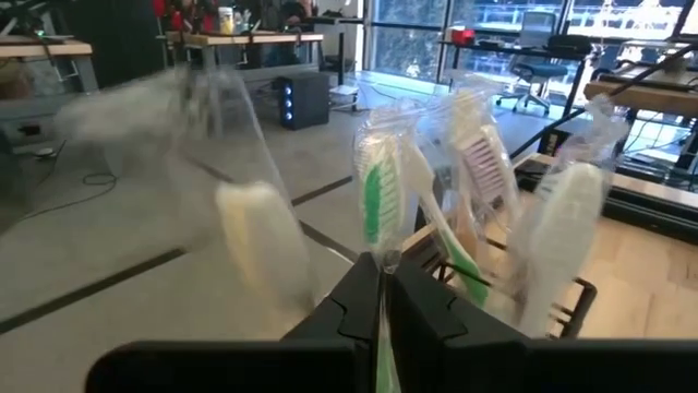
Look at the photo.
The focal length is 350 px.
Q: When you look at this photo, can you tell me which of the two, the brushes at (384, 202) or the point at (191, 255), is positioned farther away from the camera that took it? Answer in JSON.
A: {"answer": "point at (191, 255)"}
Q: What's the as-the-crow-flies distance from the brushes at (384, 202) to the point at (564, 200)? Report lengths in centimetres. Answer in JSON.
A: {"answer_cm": 4.2}
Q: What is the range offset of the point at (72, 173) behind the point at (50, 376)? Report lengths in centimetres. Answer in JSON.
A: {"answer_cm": 127.5}
